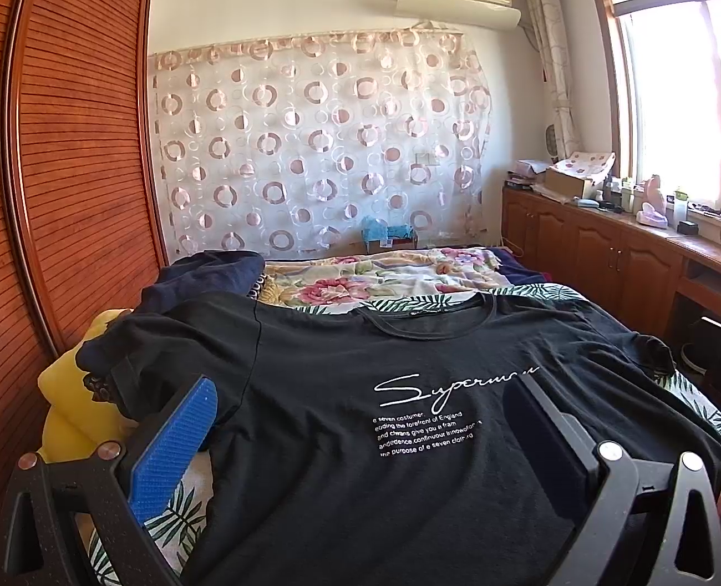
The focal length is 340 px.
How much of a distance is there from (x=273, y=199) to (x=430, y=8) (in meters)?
1.536

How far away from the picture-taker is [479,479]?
22.6 cm

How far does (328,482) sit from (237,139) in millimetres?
1997

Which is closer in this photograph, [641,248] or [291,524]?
[291,524]

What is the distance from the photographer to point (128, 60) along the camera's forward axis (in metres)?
0.758

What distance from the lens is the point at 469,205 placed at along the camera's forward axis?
208.2cm

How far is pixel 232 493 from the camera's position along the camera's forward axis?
0.210 metres

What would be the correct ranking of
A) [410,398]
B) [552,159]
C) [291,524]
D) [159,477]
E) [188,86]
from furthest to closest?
[552,159]
[188,86]
[410,398]
[291,524]
[159,477]

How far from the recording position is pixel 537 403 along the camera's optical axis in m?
0.087

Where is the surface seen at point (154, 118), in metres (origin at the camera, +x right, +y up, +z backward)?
(-1.260, 1.057, -1.625)

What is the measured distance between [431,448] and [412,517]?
2.78 inches

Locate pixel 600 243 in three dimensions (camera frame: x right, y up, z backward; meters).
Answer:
(1.117, 0.223, -1.302)

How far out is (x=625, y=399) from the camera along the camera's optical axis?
0.268 m

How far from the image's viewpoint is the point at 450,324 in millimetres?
445

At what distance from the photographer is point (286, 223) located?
6.662 ft

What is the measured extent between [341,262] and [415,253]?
328mm

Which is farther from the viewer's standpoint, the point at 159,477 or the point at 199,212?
the point at 199,212

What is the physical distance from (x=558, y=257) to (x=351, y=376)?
169.8 centimetres

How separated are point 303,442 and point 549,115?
7.917ft

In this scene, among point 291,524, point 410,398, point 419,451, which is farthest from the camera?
point 410,398

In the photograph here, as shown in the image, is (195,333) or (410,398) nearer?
(195,333)

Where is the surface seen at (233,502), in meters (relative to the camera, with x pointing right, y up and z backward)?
(-0.091, -0.151, -0.202)

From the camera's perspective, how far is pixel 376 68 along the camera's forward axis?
1.719 m
